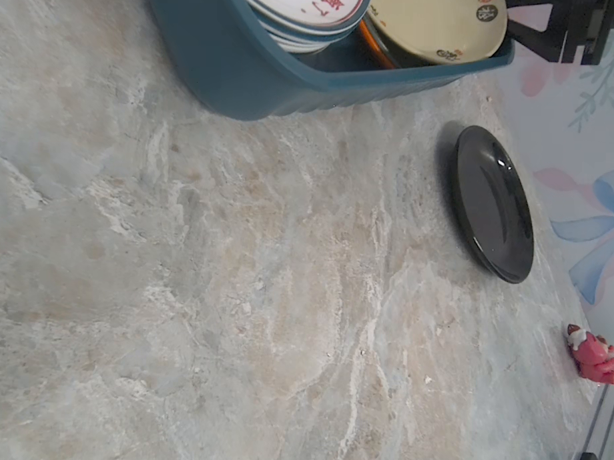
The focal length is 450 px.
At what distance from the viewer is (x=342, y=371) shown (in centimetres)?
28.0

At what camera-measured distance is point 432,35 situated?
39.2 cm

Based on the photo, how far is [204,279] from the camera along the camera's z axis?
0.226m

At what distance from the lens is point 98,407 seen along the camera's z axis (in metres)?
0.173

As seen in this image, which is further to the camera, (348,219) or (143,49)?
(348,219)

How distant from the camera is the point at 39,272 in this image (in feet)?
0.561

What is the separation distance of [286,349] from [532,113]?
21.54 inches

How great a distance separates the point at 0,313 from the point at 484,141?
45.6cm

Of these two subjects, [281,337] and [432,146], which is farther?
[432,146]

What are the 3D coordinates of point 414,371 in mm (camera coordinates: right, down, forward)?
(75, 97, 331)

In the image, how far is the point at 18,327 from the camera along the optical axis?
6.32 inches

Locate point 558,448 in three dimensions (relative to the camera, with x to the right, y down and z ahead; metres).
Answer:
(0.247, 0.206, 0.467)

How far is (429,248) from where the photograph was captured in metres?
0.390

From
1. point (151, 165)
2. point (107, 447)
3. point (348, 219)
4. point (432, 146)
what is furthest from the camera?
point (432, 146)

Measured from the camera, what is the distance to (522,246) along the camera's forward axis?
1.603 feet

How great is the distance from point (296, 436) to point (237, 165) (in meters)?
0.148

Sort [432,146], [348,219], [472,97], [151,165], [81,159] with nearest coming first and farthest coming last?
[81,159] < [151,165] < [348,219] < [432,146] < [472,97]

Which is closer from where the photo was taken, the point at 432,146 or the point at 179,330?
the point at 179,330

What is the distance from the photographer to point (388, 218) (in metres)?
0.359

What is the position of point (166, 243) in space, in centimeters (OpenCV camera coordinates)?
(-7.1, 0.7, 21.6)

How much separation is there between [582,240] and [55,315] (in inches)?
26.54

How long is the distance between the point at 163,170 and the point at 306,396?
0.466ft

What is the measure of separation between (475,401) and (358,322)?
5.96 inches
